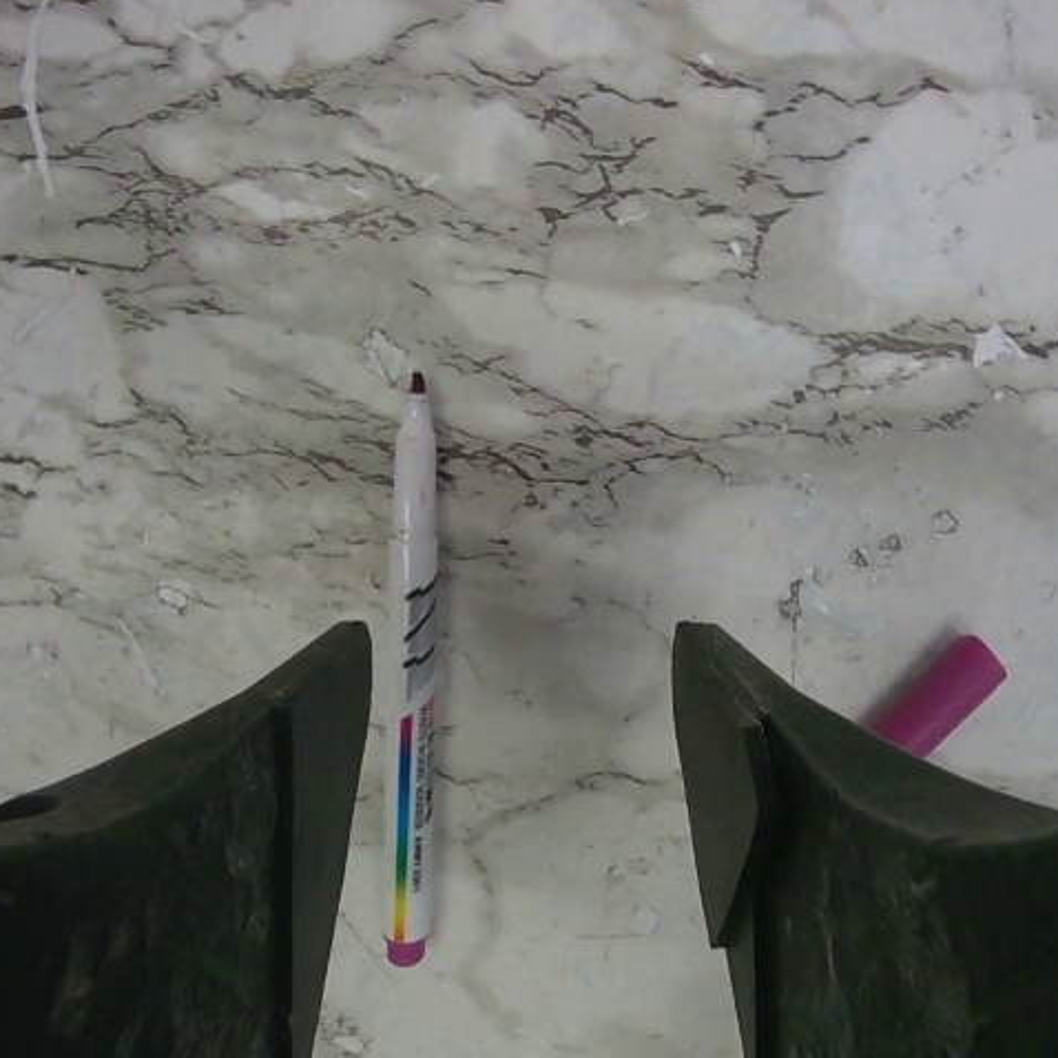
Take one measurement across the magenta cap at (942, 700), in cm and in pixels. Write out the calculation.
Actual span ≈ 1.2 cm
Opposite edges: (920, 678), (962, 720)
Span in pixels = √((962 − 920)² + (720 − 678)²) = 59 px
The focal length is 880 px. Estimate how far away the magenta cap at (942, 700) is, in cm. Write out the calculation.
Distance = focal length × actual span / span in pixels = 880 × 1.2 / 59 = 17.9 cm
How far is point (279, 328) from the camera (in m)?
0.174
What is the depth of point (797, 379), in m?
0.177
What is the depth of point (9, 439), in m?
0.179
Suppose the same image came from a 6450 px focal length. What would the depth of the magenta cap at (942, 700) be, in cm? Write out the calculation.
Distance = focal length × actual span / span in pixels = 6450 × 1.2 / 59 = 131.2 cm
